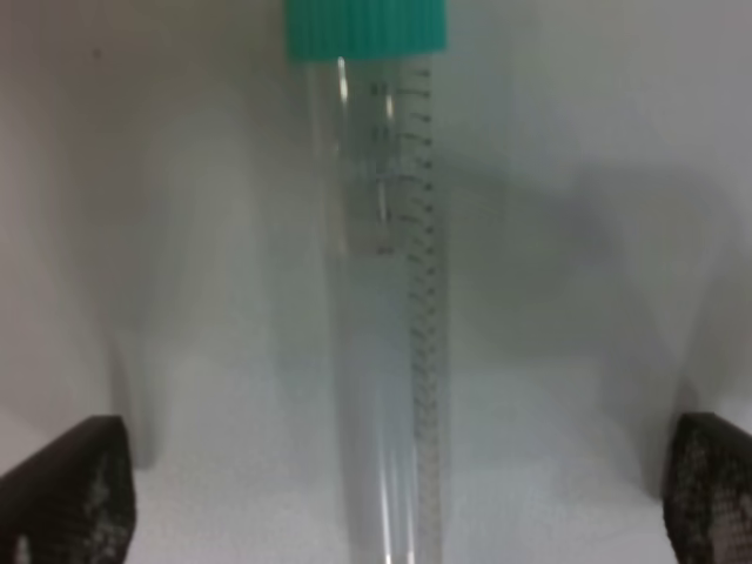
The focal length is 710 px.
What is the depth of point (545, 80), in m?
0.116
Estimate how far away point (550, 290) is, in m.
0.126
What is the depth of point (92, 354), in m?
0.133
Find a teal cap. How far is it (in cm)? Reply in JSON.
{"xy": [366, 25], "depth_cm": 10.6}
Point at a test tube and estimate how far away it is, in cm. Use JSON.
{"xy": [383, 295], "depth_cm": 12.8}
